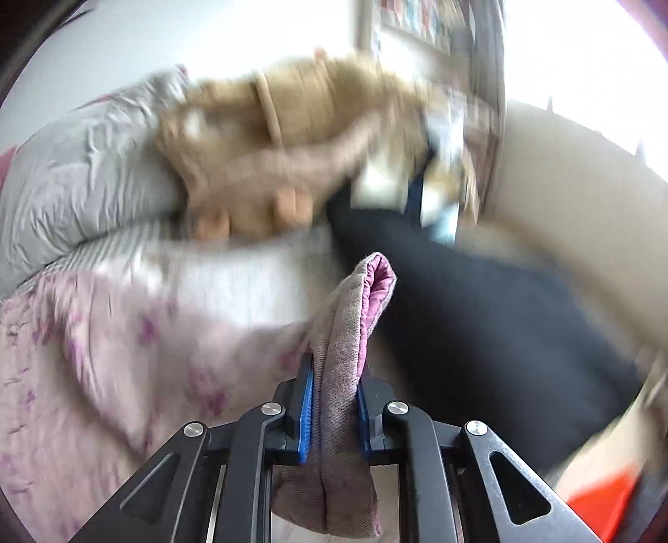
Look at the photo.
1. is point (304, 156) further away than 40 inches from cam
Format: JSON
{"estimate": false}
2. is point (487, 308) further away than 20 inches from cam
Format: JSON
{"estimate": false}
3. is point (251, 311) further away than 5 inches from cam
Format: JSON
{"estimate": true}
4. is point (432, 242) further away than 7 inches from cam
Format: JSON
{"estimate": true}
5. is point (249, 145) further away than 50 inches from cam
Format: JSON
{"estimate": false}
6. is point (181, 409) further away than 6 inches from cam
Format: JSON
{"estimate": true}
